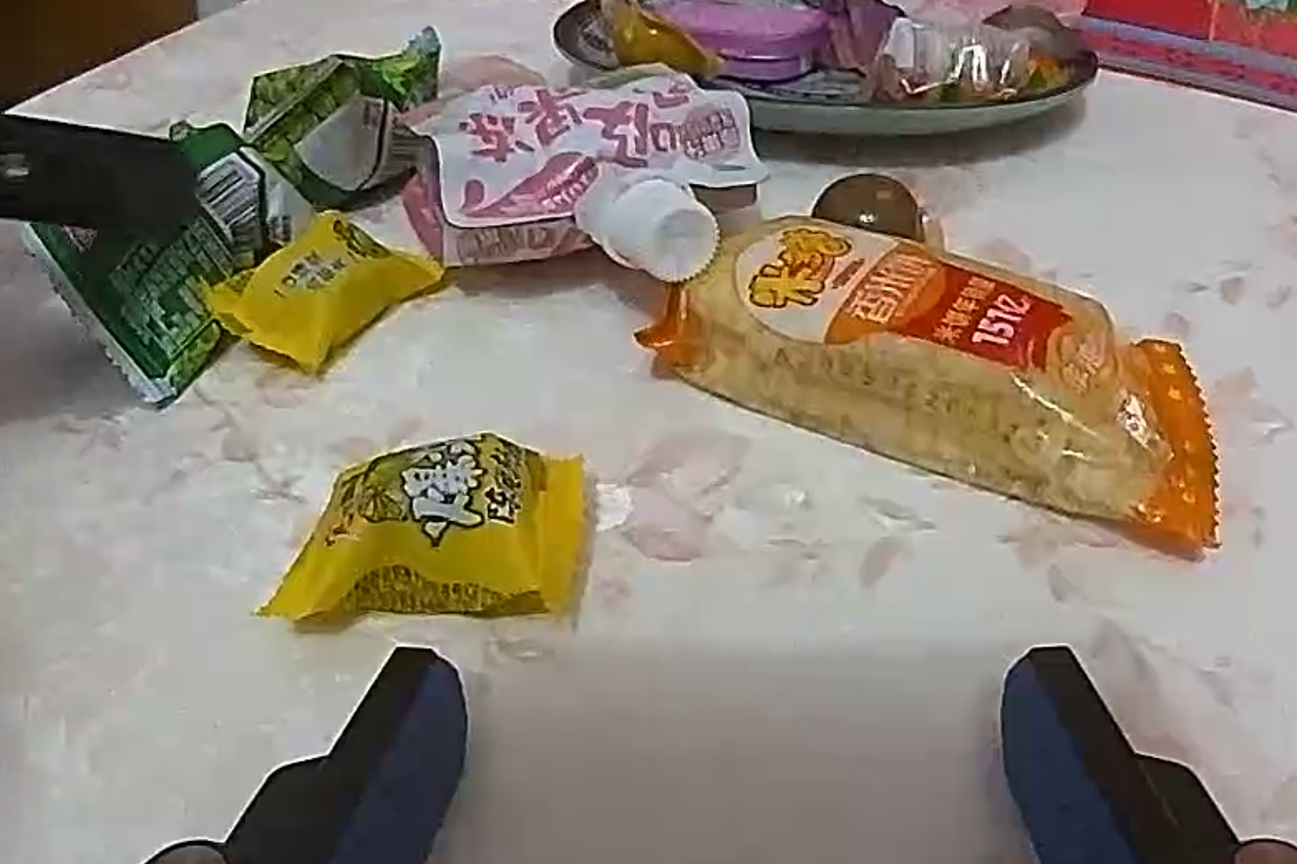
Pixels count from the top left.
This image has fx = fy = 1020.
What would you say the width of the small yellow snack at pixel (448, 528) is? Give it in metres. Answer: 0.023 metres
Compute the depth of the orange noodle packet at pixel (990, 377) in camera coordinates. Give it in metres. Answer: 0.153 metres
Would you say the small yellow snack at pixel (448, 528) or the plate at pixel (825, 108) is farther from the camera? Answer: The plate
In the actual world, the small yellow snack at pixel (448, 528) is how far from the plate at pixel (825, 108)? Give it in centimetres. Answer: 16.2 centimetres
